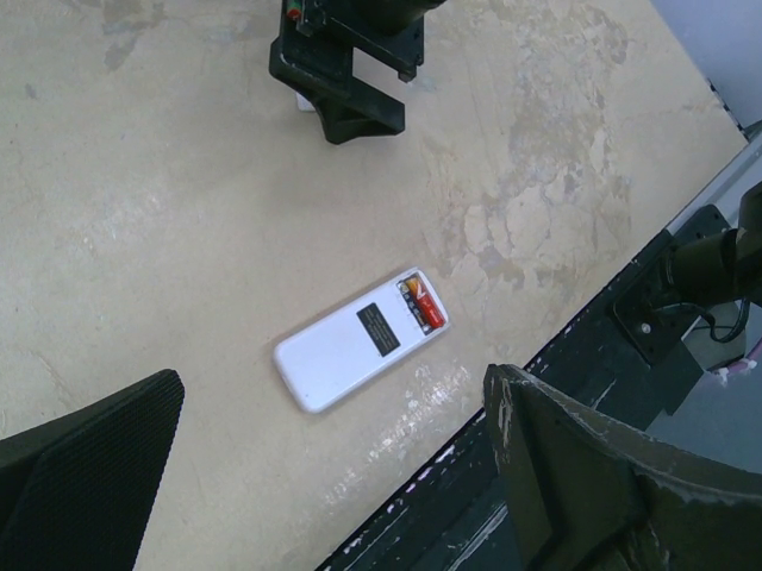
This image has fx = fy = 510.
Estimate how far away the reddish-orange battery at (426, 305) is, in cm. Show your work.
Real size: about 4.3 cm
Endpoints: (411, 278), (439, 326)
Apparent size = sqrt((439 - 411)^2 + (326 - 278)^2) = 56 px
Depth = focal length * real size / apparent size = 510 * 4.3 / 56 = 39.2 cm
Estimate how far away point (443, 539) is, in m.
0.36
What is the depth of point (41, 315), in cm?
31.2
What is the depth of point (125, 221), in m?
0.34
